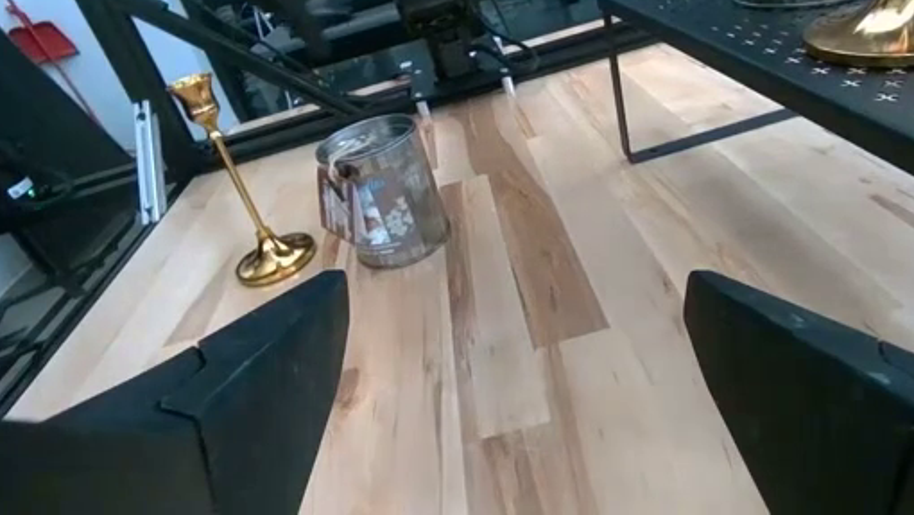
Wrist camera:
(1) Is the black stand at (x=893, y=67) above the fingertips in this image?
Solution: Yes.
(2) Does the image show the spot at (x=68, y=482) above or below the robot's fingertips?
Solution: Below.
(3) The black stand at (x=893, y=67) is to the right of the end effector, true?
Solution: Yes.
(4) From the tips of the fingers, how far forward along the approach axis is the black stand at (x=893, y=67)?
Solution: 102 millimetres.
